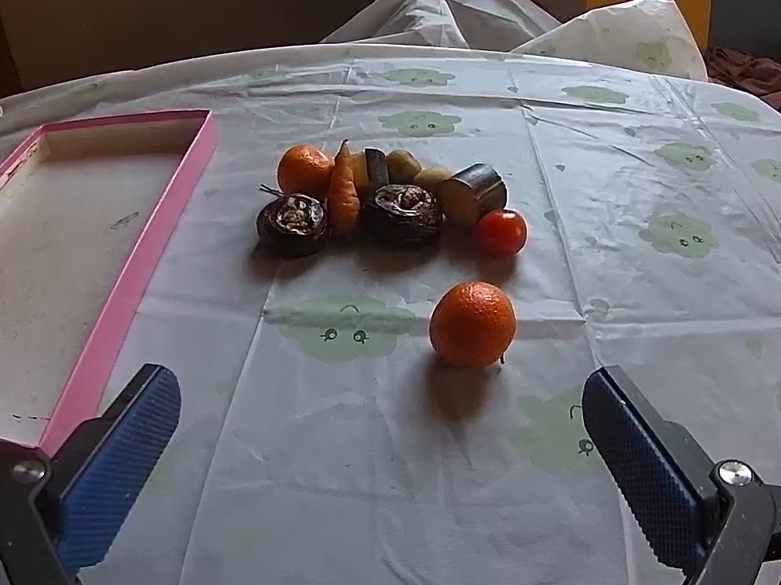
If someone blew on the shallow pink-rimmed white tray at (37, 275) from the side facing away from the middle of the photo, which way would it drift in the image, left or right?
=> Right
To move the shallow pink-rimmed white tray at (37, 275) farther from the frame's centre, would a left or right pan of the camera help?
=> Right
